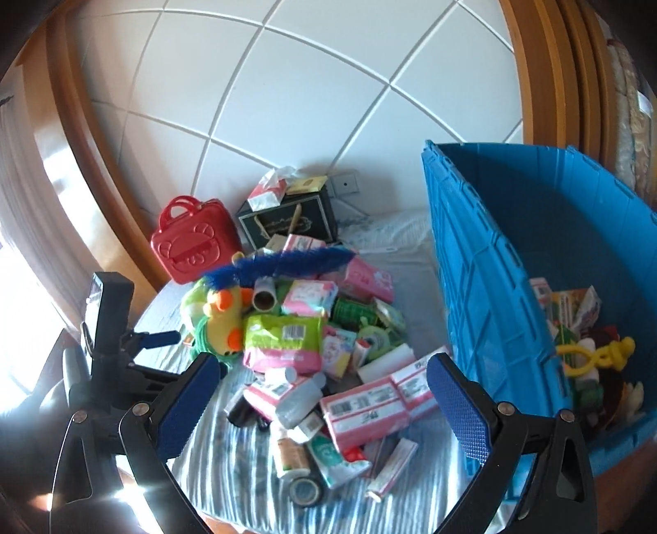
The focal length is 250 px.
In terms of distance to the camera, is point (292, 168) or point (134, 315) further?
point (134, 315)

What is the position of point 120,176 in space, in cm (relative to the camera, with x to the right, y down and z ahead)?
(-82.9, -42.4, 71.5)

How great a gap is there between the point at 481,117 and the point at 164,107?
107.3 cm

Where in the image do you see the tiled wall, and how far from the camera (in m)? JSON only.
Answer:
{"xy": [288, 103], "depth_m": 0.624}

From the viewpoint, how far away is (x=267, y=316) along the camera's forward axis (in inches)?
18.53

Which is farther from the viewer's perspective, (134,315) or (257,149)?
(134,315)

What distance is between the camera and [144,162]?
740 millimetres

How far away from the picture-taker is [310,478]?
0.319m

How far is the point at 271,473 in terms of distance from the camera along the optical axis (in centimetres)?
34.1

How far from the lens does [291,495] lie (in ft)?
0.991

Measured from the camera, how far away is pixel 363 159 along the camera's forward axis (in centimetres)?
73.7

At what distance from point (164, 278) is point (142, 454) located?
3.913 ft

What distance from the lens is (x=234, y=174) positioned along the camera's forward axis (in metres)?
0.793

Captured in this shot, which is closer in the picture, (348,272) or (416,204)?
(348,272)

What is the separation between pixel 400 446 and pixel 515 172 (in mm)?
606

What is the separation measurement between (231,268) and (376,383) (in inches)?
13.43

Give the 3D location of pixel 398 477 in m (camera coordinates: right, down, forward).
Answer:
(0.113, 0.296, 0.285)

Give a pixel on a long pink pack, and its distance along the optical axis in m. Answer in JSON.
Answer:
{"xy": [370, 403], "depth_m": 0.342}

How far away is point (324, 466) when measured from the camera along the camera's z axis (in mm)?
313
